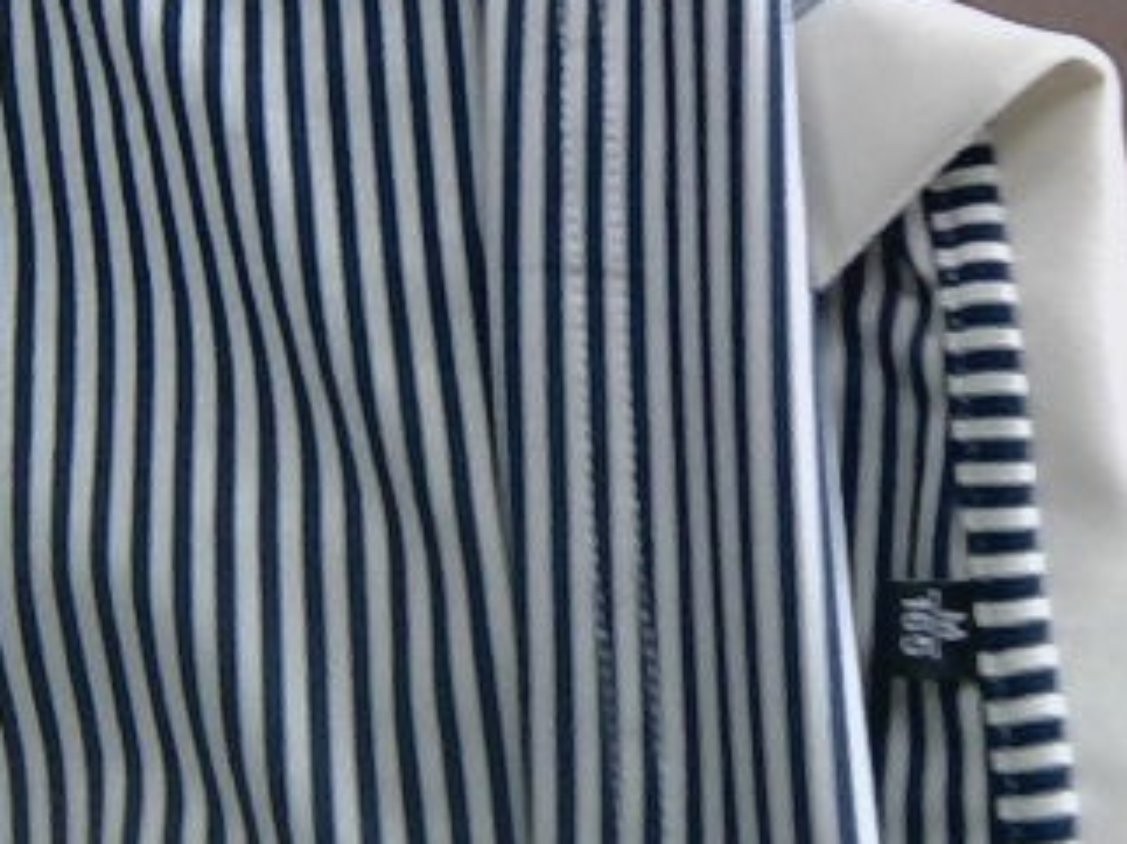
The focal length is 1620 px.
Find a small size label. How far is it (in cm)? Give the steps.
Location: (922, 611)
Opposite edges: (929, 579), (929, 681)
Span in pixels = 681 − 579 = 102 px
Real span ≈ 1.5 cm
Depth = focal length × real span ÷ span in pixels = 1620 × 1.5 ÷ 102 = 23.8 cm
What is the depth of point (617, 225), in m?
0.234
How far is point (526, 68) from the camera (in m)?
0.241
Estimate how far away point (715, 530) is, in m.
0.226
